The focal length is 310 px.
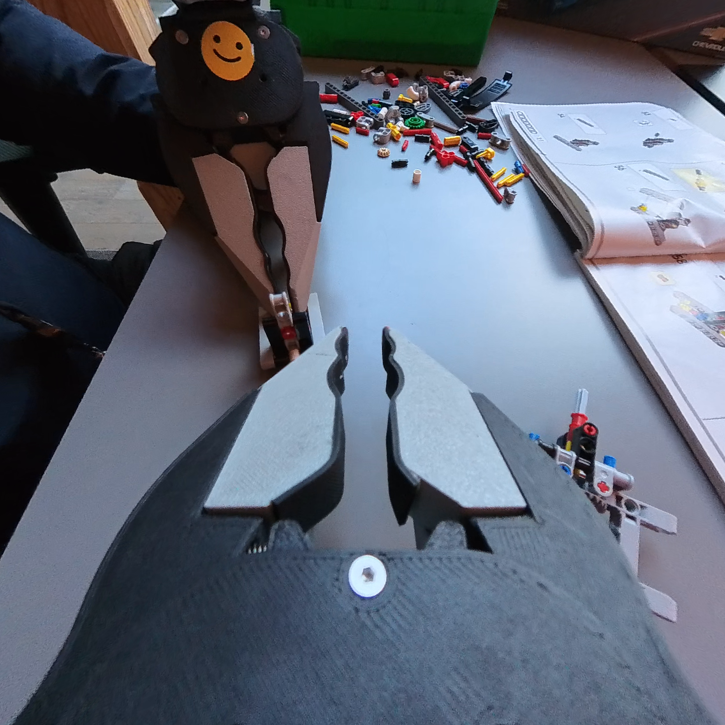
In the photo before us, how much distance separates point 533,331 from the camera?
20.9 cm

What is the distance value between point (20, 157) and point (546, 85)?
0.62m

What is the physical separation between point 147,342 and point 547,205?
33.8 centimetres

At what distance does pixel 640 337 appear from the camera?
19.8 centimetres

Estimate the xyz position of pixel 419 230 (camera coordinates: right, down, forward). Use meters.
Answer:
(0.048, -0.111, 0.262)

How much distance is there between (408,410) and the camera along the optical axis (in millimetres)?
89

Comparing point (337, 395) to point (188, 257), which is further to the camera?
point (188, 257)

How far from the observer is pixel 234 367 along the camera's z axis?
0.644ft

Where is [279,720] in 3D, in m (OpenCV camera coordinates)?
(-0.010, 0.042, 0.037)

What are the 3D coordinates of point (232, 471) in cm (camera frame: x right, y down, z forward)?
(-2.9, 2.4, 7.1)

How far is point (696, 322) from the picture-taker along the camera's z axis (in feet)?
0.67

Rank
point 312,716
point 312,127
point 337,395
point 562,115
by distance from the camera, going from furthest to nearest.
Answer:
point 562,115
point 312,127
point 337,395
point 312,716

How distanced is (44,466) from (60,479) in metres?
0.10

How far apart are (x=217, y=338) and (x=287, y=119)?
134mm

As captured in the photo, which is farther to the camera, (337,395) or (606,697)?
(337,395)

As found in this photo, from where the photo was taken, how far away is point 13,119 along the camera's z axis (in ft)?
0.87

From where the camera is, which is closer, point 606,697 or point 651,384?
point 606,697

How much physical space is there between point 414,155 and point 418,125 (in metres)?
0.05

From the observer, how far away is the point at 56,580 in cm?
14.2

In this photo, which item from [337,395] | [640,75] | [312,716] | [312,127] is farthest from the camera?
[640,75]

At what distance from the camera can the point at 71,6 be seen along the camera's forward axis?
2.096ft

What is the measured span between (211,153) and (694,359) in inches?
12.16

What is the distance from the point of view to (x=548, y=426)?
176 mm
